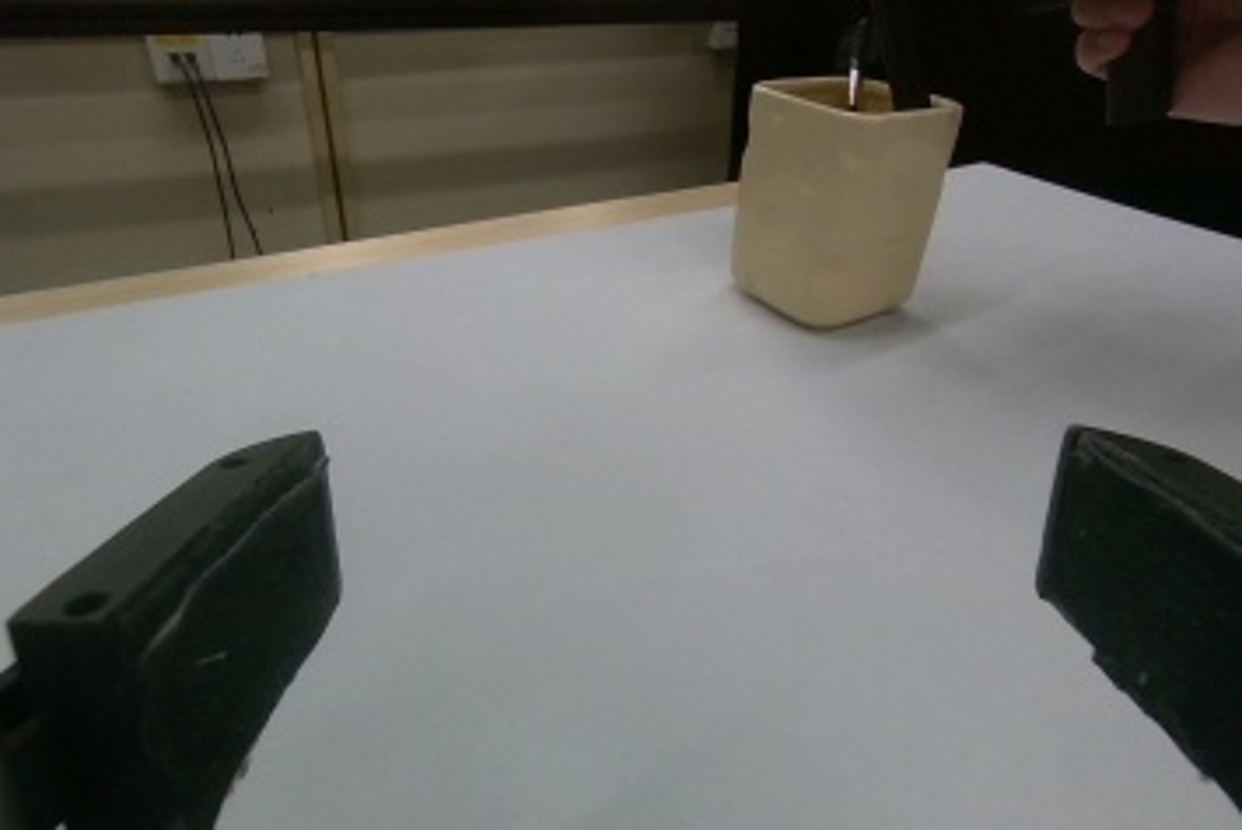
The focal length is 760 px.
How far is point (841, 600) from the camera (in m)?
0.239
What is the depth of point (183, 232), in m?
1.341
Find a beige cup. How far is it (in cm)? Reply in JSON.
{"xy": [841, 169], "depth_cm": 34.4}
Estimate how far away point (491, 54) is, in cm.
150.0
